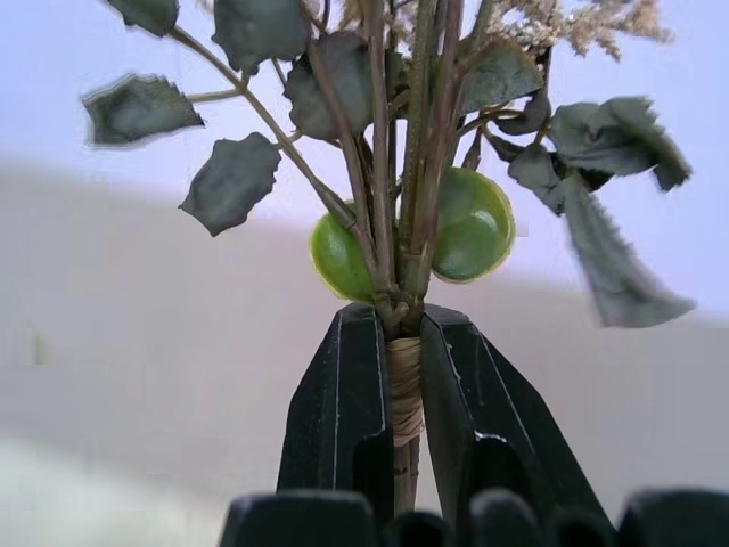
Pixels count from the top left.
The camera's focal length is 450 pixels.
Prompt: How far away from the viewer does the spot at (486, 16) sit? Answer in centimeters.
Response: 9.4 centimeters

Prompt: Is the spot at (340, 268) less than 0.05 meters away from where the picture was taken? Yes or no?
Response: no

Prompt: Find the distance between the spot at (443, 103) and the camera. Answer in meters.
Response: 0.094 meters

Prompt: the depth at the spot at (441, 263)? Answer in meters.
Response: 0.105 meters

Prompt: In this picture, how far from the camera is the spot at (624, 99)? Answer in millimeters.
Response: 96 millimeters

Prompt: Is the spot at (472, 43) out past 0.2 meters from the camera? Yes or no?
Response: no

